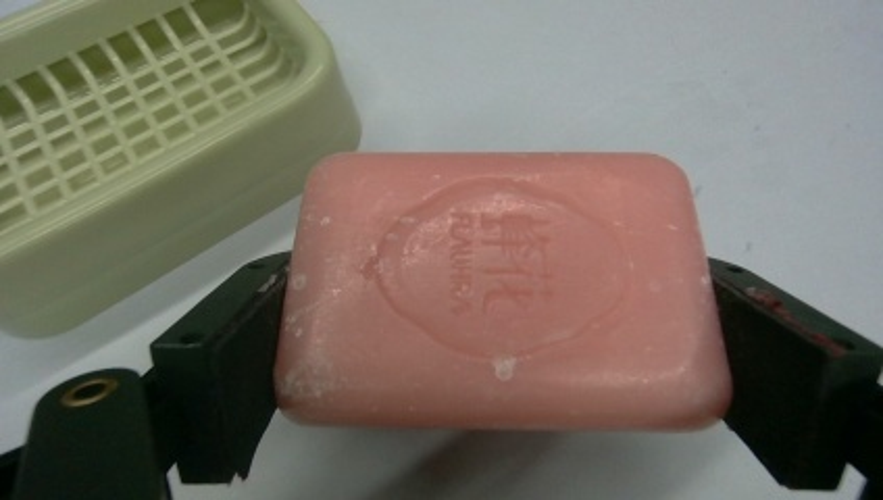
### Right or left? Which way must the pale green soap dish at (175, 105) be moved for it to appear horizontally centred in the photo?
right

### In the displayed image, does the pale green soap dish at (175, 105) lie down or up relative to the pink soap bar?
up

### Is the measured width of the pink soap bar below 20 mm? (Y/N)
N

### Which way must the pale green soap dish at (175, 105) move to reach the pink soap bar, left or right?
right

